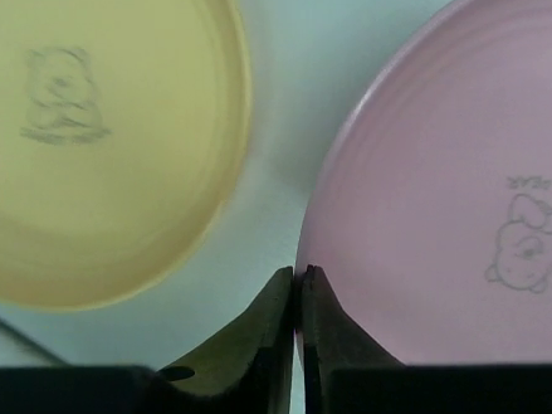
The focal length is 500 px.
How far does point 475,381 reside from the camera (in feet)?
0.104

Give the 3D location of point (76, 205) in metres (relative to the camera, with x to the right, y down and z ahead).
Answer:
(-0.098, -0.001, 0.252)

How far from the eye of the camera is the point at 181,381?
2.74 inches

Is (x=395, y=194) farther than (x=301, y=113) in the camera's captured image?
No

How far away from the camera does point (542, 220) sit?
16.9 cm

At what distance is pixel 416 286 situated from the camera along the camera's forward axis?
0.169 m

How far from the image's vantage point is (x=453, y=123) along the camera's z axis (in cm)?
15.4

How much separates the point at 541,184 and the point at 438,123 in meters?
0.046

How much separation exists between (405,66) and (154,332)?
185mm

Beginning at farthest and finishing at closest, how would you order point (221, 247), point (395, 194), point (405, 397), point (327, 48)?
point (221, 247)
point (327, 48)
point (395, 194)
point (405, 397)

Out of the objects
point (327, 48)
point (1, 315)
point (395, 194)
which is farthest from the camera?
point (1, 315)

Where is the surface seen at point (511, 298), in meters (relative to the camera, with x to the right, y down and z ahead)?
(0.087, 0.034, 0.177)

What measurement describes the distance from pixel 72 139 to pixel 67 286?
72 mm

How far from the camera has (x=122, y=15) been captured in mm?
232

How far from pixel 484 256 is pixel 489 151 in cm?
3.8

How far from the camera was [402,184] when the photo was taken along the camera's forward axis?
0.157 metres

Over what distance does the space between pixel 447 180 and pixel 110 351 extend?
19.4cm

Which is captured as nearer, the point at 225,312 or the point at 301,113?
the point at 301,113

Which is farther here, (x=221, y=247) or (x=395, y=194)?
(x=221, y=247)

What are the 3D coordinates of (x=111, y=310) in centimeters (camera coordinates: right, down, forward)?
(-8.3, 5.2, 25.9)

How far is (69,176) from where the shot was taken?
0.820 ft

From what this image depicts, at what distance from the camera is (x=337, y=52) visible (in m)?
0.217
